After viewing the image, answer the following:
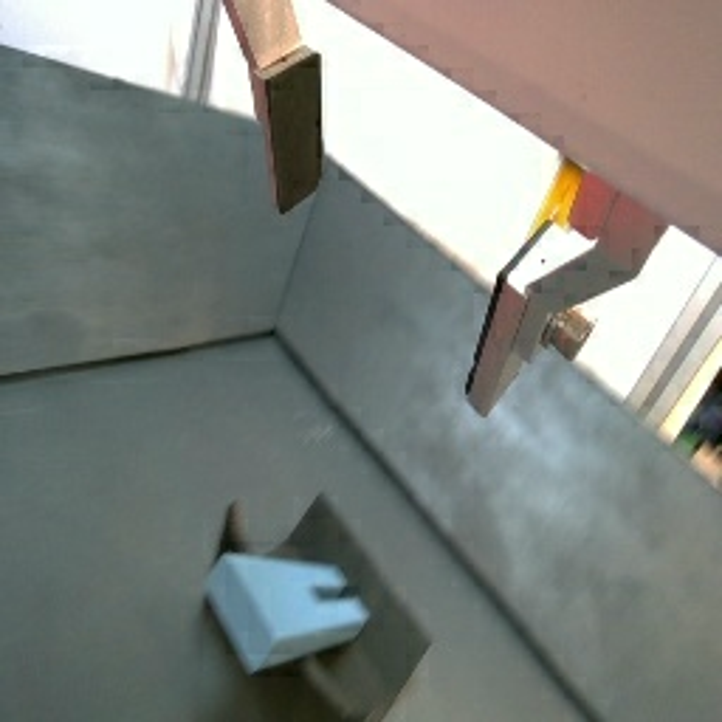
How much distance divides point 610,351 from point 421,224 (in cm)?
29.3

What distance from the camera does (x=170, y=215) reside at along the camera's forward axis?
0.46m

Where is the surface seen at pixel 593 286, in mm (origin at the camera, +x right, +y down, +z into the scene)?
(51, -12, 92)

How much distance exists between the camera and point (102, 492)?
32.6 centimetres

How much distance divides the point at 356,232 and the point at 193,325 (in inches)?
9.20

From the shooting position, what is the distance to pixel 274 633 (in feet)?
0.63

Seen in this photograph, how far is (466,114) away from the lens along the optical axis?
627 mm

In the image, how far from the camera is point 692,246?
476mm

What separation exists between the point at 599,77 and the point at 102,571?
1.087 ft

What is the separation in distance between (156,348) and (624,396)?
0.54 m

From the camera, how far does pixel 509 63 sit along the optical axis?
6.5cm

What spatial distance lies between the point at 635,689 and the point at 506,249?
1.323 feet

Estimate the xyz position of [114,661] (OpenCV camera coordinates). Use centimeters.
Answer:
(-14.1, 13.2, 25.8)

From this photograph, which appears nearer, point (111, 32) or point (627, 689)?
point (627, 689)

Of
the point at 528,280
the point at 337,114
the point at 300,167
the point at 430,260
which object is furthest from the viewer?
the point at 337,114

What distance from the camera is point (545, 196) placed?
54.8cm

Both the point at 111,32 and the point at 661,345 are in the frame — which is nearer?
the point at 661,345

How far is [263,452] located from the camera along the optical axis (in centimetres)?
42.3

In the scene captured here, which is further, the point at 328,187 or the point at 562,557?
the point at 328,187

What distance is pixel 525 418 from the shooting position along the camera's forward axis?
0.46 m

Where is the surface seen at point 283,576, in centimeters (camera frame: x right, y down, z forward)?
(-3.8, 8.8, 24.3)

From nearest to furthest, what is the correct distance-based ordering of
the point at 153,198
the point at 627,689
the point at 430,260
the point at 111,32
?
1. the point at 627,689
2. the point at 153,198
3. the point at 430,260
4. the point at 111,32

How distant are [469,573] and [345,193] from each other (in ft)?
1.32
